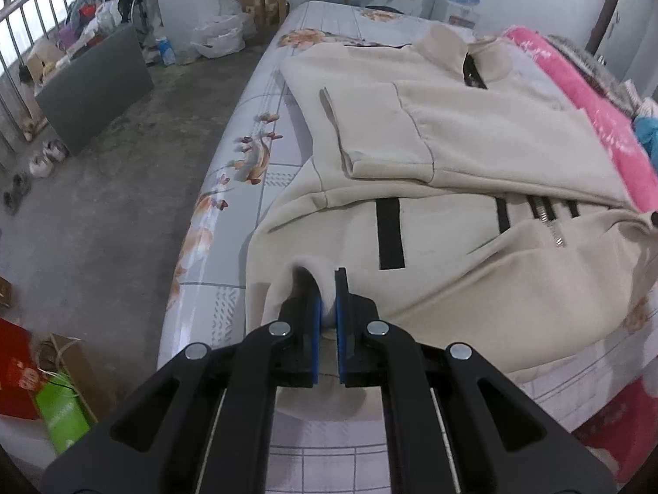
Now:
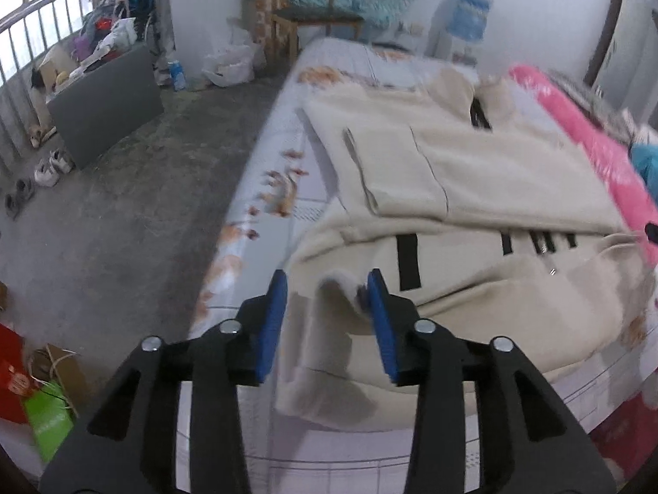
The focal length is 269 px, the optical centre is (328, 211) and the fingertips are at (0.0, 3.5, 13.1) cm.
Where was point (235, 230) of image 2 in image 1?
[207, 201]
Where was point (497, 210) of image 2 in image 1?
[490, 172]
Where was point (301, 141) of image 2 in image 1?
[277, 104]
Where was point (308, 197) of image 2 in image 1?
[281, 161]
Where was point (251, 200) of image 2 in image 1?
[222, 168]
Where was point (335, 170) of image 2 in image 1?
[310, 132]
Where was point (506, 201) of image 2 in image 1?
[500, 163]
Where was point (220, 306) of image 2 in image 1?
[191, 282]
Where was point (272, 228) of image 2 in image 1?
[242, 197]
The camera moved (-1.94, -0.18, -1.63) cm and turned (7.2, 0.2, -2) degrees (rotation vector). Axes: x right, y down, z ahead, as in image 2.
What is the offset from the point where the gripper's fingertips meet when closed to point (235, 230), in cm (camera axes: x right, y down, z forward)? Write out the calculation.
Match in image 1: (207, 201)
Lens distortion: too large to triangulate
Depth ≈ 20.6 cm
Right of the camera ≈ -7.4 cm
Down from the camera ≈ 1.5 cm
From the fingertips = (right, down, depth) - fingertips = (-7.4, 1.5, 20.6) - (0.0, 3.5, 13.1) = (-7.4, -2.0, 7.5) cm
Would the fingertips close on that exact spot? no
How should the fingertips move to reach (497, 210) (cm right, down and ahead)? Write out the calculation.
Match in image 1: (490, 172)
Lens distortion: too large to triangulate
Depth ≈ 20.4 cm
Right of the camera ≈ 15.0 cm
Down from the camera ≈ -0.1 cm
From the fingertips = (right, down, depth) - fingertips = (15.0, -0.1, 20.4) - (0.0, 3.5, 13.1) = (15.0, -3.6, 7.3) cm
Would the fingertips close on that exact spot? no
